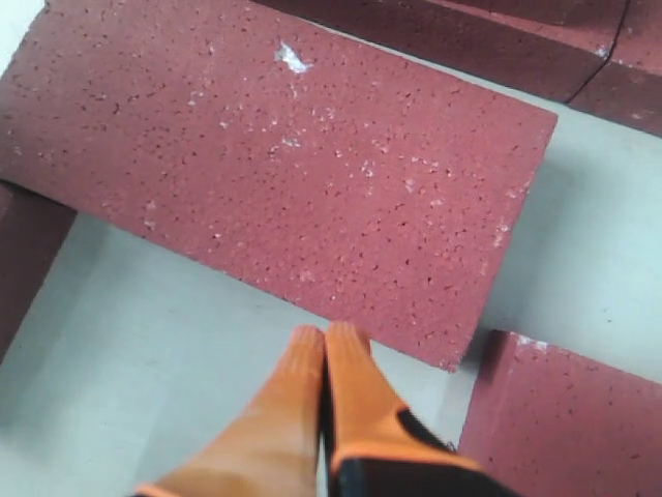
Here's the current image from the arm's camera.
depth of the brick at x=350, y=178	21.8 cm.
fingertip-to-propped dark-red paver at x=624, y=93 distance	20.2 cm.
the brick at x=350, y=178 lateral offset from jaws	1.1 cm right.
